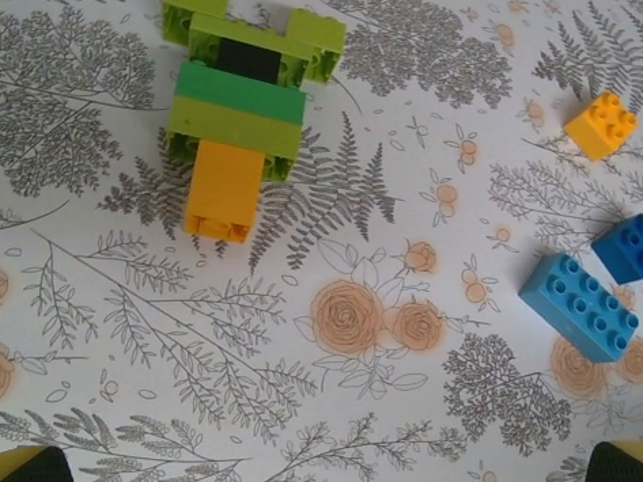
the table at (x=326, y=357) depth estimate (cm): 27.3
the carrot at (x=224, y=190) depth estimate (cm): 25.1
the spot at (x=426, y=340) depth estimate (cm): 29.0
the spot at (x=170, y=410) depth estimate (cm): 24.6
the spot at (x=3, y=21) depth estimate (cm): 27.8
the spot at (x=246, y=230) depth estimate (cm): 25.7
